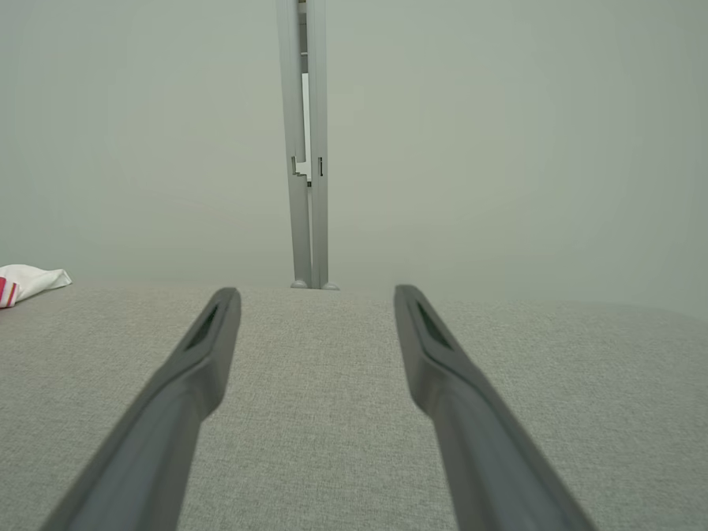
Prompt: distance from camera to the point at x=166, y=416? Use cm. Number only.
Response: 6.7

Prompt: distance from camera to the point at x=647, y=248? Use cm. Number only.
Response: 77.0

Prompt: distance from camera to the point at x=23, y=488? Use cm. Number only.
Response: 22.8

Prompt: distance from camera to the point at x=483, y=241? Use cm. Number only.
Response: 78.4

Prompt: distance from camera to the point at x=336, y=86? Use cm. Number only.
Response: 69.7

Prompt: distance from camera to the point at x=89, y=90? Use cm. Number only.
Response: 72.6

